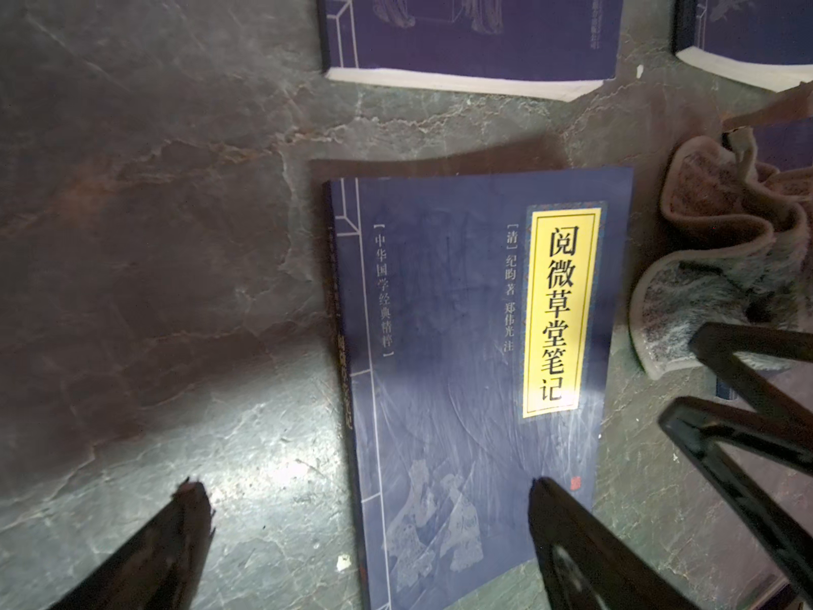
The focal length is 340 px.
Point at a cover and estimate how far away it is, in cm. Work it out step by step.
Position in the image: (466, 369)
Opposite edges: (479, 175), (496, 577)
Size in pixels = √((496 - 479)² + (577 - 175)²) = 402 px
Physical size ≈ 19.1 cm
Distance from the camera = focal length · physical size / size in pixels = 340 · 19.1 / 402 = 16.2 cm
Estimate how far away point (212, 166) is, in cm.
11.6
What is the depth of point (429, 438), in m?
0.156
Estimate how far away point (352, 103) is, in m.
0.132
